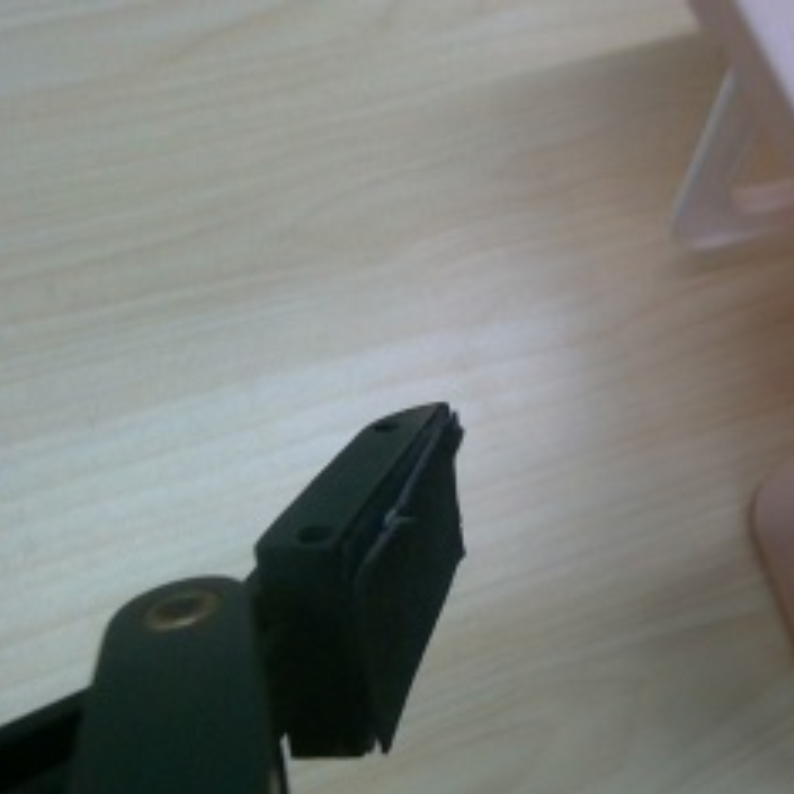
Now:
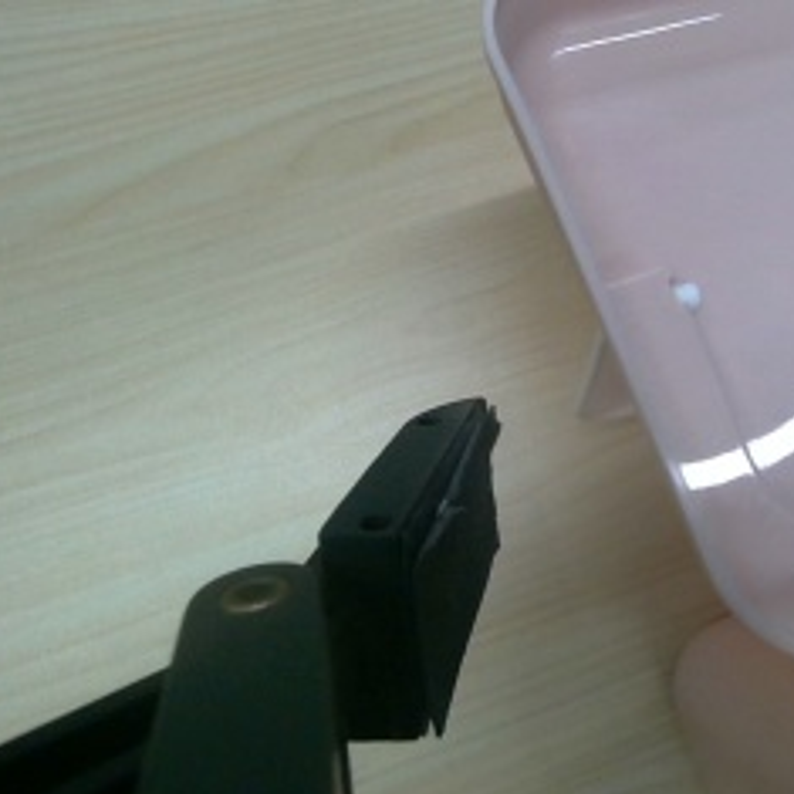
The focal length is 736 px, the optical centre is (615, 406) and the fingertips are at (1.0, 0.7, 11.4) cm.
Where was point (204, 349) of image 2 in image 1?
[299, 180]
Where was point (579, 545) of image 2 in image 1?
[660, 382]
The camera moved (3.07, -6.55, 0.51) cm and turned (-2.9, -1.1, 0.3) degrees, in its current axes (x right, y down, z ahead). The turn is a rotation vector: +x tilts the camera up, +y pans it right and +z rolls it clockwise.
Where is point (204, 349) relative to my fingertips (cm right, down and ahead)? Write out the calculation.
In image 1: (299, 180)
Lens distortion: small
With the camera's turn undone = (299, 180) rotated by (2.9, 1.1, -0.3) degrees = (309, 142)
Shift in y = 142 − 349 = -207 px
Pixels from centre = 142 − 406 = -264 px
Depth = (focal length × move down − pixels from centre × move ahead) / shift = (736 × (-6.55) − (-264) × 0.51) / (-207) = (-4820.8 − (-134.64)) / (-207) = -4686.16 / (-207) = 22.6 cm
Right of the camera = (x − centre x) × depth / focal length = (204 − 615) × 22.6 / 736 = -12.6 cm
Down from the camera = (y − centre y) × depth / focal length = (349 − 406) × 22.6 / 736 = -1.8 cm
Offset = (right, down, depth) − fingertips = (-12.6, -1.8, 22.6) − (1.0, 0.7, 11.4) = (-13.6, -2.5, 11.2) cm
Between the fingers? no
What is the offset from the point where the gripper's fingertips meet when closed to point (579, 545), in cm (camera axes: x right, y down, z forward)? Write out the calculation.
In image 1: (660, 382)
Lens distortion: small
With the camera's turn undone = (660, 382) rotated by (2.9, 1.1, -0.3) degrees = (674, 344)
Shift in y = 344 − 545 = -201 px
Pixels from centre = 344 − 406 = -62 px
Depth = (focal length × move down − pixels from centre × move ahead) / shift = (736 × (-6.55) − (-62) × 0.51) / (-201) = (-4820.8 − (-31.62)) / (-201) = -4789.18 / (-201) = 23.8 cm
Right of the camera = (x − centre x) × depth / focal length = (579 − 615) × 23.8 / 736 = -1.2 cm
Down from the camera = (y − centre y) × depth / focal length = (545 − 406) × 23.8 / 736 = 4.5 cm
Offset = (right, down, depth) − fingertips = (-1.2, 4.5, 23.8) − (1.0, 0.7, 11.4) = (-2.2, 3.8, 12.4) cm
Between the fingers? no
